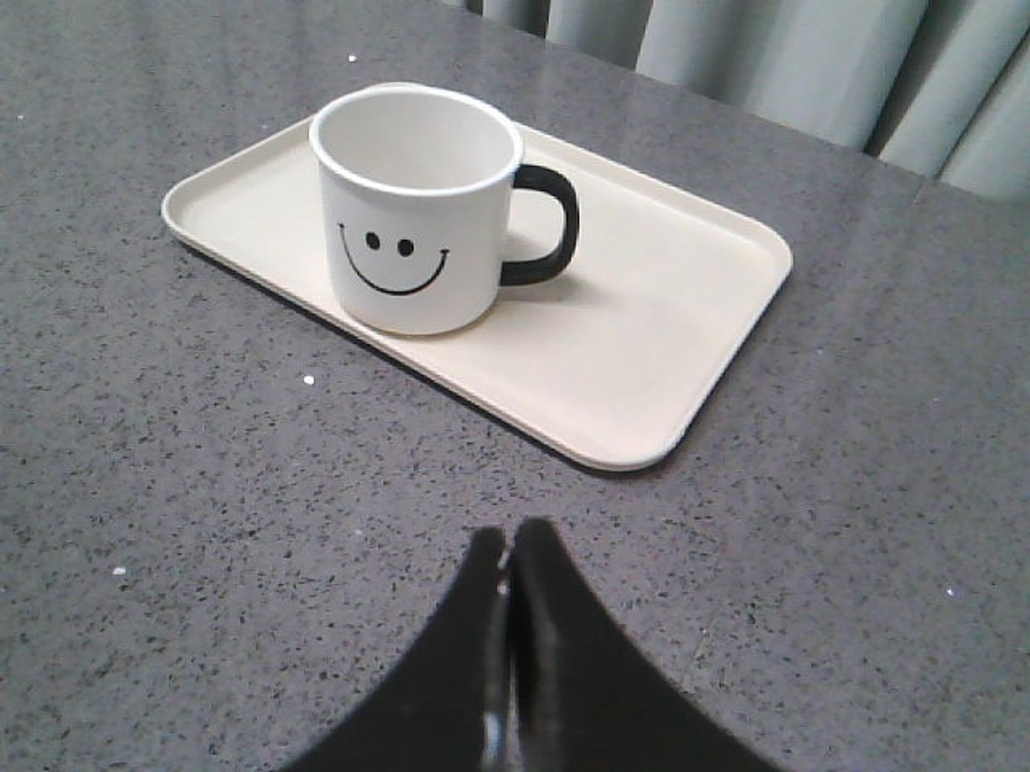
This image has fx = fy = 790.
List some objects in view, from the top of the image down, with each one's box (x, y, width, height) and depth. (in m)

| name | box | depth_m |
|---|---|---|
| white smiley mug | [309, 84, 270, 251] | 0.413 |
| beige rectangular tray | [163, 119, 629, 352] | 0.390 |

